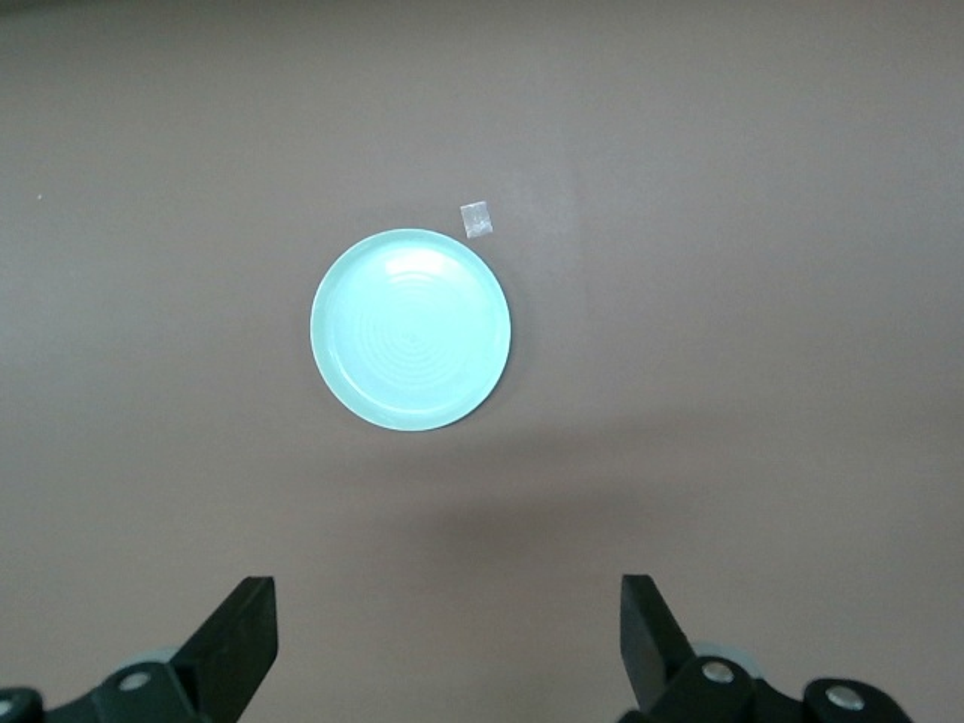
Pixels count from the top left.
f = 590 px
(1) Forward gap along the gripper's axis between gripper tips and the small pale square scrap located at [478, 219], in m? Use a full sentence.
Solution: In the gripper's forward direction, the gap from the tips to the small pale square scrap located at [478, 219] measures 0.386 m.
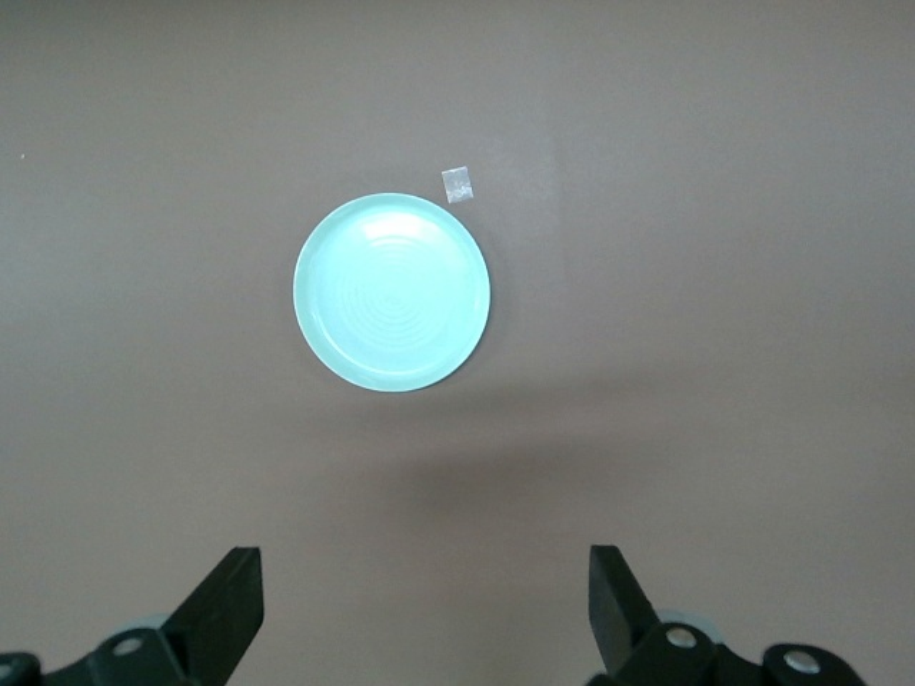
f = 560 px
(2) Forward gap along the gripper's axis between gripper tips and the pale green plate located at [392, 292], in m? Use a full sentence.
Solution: In the gripper's forward direction, the gap from the tips to the pale green plate located at [392, 292] measures 0.373 m.
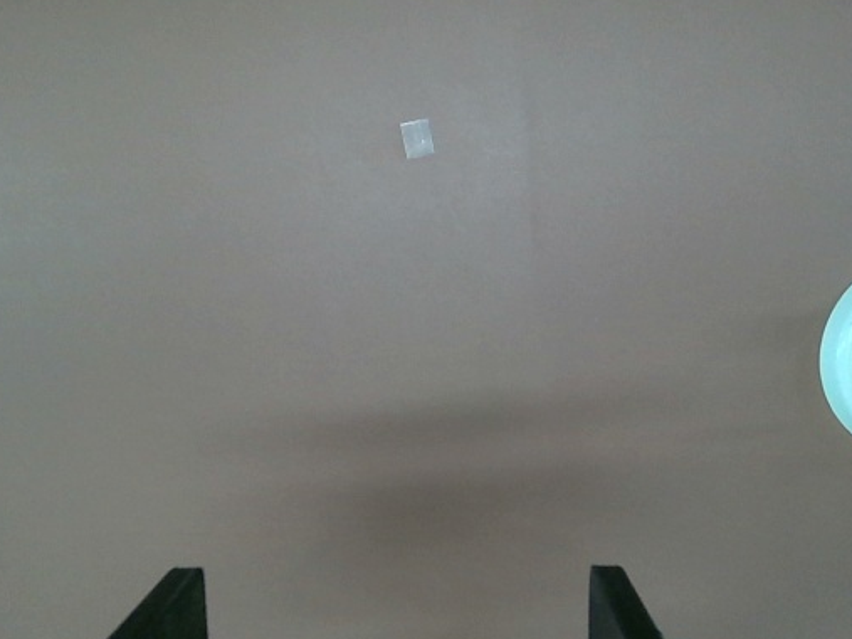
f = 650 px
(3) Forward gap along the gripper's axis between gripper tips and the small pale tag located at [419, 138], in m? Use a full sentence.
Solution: In the gripper's forward direction, the gap from the tips to the small pale tag located at [419, 138] measures 0.402 m.
